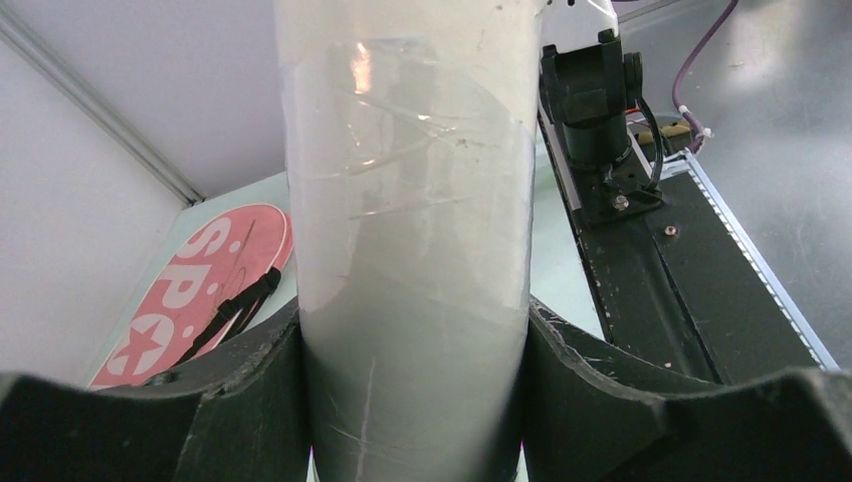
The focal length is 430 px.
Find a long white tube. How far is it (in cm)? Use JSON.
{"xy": [409, 72], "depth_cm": 7.2}
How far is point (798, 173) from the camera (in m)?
0.386
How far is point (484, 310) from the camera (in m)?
0.088
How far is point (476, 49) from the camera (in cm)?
7.3
